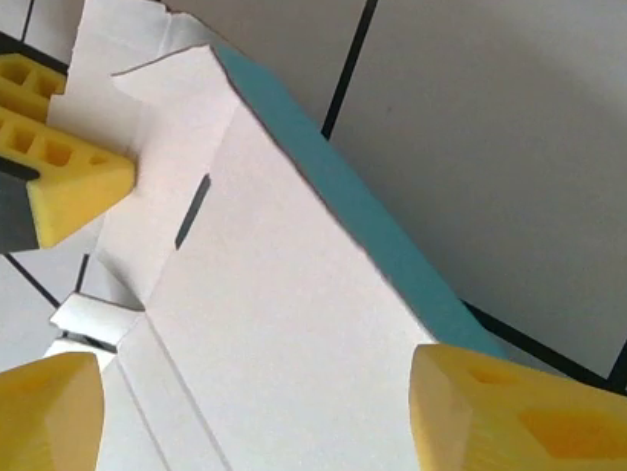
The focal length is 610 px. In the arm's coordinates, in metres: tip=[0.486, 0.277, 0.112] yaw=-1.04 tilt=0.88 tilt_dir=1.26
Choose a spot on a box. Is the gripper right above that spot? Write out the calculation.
Box: at (271, 305)
Going straight down, the gripper lands at: (448, 324)
Gap right in the image: about -0.063 m
Gap up in the image: about 0.002 m
Image right, in the arm's axes = (cos(yaw), sin(yaw)) = (cos(-1.04), sin(-1.04)) = (0.506, -0.862)
Image up, in the arm's axes = (-sin(yaw), cos(yaw)) = (0.862, 0.506)
Move = gap right * image right + gap up * image up = -0.063 * (0.506, -0.862) + 0.002 * (0.862, 0.506) = (-0.030, 0.055) m
New position = tip + move = (0.486, 0.277) + (-0.030, 0.055) = (0.456, 0.332) m
Length of the move = sqrt((-0.030)^2 + 0.055^2) = 0.063 m
Lined up (within 0.02 m)? 0.063 >= 0.02, so no
